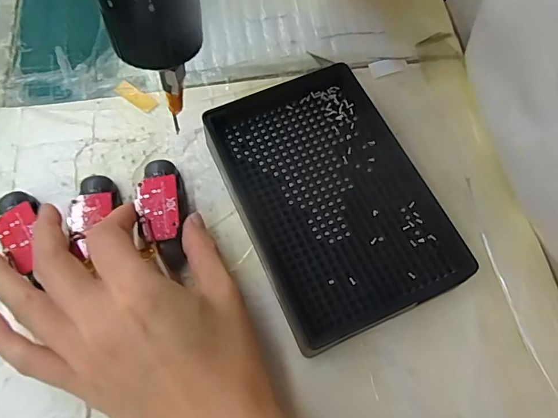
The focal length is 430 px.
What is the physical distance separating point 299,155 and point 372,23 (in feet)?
0.381

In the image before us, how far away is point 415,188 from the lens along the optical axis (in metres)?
0.234

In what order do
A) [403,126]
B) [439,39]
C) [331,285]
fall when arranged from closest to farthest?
1. [331,285]
2. [403,126]
3. [439,39]

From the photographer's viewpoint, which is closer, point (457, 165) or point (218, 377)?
point (218, 377)

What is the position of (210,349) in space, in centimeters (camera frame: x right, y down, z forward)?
(-2.8, 5.6, 17.3)

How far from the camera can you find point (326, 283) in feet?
0.701

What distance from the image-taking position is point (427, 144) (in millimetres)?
263

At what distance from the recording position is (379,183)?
23.6 cm

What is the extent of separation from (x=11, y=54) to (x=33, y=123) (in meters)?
0.063

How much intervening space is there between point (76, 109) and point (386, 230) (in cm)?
20.5

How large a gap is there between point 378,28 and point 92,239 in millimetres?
223

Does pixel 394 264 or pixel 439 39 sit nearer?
pixel 394 264

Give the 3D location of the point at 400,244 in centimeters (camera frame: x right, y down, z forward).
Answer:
(6.2, 1.8, 22.2)

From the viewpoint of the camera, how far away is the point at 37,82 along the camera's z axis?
11.17 inches

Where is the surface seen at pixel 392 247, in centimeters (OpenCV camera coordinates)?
(5.8, 2.0, 22.1)

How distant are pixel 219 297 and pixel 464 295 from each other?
0.127 meters

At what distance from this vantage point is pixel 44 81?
284 mm

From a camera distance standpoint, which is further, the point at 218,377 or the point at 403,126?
the point at 403,126

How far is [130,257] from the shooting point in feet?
0.597

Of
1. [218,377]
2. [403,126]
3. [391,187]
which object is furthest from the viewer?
[403,126]

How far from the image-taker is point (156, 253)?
0.706 feet

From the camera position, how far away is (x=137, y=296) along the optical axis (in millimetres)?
169

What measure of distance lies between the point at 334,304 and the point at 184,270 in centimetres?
8.2
